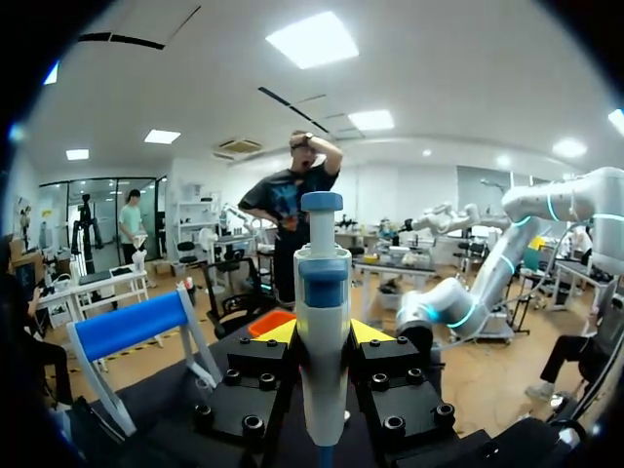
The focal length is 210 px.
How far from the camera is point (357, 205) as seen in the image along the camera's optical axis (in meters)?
5.232

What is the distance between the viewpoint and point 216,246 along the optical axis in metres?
3.031

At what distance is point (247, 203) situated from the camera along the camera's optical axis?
121.8 centimetres

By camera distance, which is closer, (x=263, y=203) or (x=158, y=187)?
(x=263, y=203)

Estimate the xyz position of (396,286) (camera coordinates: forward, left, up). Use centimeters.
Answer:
(250.9, -95.4, -53.9)

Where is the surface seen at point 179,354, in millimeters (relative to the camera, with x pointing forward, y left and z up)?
(1327, 1264, -981)

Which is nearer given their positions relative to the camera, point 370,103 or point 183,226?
point 370,103

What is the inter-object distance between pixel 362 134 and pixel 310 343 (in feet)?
12.740

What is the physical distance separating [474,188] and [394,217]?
89.46 inches

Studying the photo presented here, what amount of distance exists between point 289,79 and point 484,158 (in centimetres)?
405.6

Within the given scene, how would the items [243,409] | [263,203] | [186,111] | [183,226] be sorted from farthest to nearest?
[183,226] > [186,111] > [263,203] > [243,409]

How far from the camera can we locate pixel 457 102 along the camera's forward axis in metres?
1.689

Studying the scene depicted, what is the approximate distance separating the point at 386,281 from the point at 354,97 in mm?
2525

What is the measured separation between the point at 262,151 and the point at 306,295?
16.026 ft

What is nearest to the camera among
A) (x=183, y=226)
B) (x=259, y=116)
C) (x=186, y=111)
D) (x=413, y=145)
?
(x=186, y=111)

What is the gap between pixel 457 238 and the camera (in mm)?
3845

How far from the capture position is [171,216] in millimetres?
3785

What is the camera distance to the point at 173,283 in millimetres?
2926

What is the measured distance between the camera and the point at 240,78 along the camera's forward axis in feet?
5.024

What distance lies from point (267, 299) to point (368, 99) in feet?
8.267

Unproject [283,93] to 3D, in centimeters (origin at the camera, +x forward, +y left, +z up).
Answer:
(195.6, 46.2, 180.1)

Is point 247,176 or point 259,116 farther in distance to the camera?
point 247,176

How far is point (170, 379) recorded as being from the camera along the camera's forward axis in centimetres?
35.5
